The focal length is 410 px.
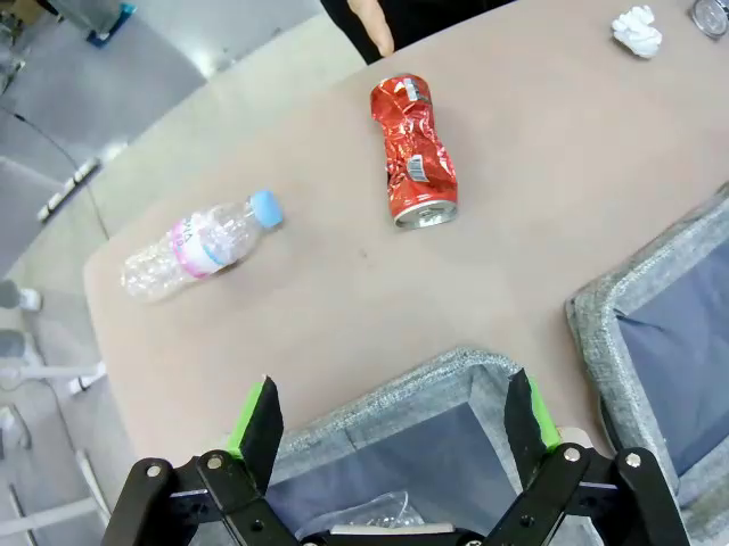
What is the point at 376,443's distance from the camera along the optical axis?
12.42 inches

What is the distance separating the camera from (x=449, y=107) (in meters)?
0.362

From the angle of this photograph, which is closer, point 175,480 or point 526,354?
point 175,480

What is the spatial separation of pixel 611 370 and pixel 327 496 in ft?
0.795

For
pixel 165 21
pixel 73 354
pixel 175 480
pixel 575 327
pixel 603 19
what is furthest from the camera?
pixel 165 21

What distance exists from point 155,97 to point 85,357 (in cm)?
114.6

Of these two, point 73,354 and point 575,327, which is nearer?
point 575,327

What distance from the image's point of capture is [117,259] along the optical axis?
1.316 ft

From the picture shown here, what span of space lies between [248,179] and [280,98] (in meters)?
1.197

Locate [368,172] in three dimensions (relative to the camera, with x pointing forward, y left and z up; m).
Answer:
(0.364, -0.001, 0.097)

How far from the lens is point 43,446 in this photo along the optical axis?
1.367 m

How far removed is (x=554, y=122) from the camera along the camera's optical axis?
34.2 cm

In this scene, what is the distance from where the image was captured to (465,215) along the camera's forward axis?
342 mm

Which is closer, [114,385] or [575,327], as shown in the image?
[575,327]

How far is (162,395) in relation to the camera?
36.4 cm

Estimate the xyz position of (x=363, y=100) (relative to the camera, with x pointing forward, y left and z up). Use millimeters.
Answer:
(379, 3, 175)

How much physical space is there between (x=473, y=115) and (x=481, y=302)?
0.174 meters

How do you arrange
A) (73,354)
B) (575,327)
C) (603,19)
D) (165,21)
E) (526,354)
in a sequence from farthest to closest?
(165,21), (73,354), (603,19), (526,354), (575,327)

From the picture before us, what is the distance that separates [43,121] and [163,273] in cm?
230.3

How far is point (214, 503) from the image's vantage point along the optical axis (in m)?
0.085

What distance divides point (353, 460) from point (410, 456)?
0.153 feet

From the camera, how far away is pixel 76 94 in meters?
1.659

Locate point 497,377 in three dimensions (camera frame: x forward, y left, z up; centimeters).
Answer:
(29.4, -9.7, -7.3)
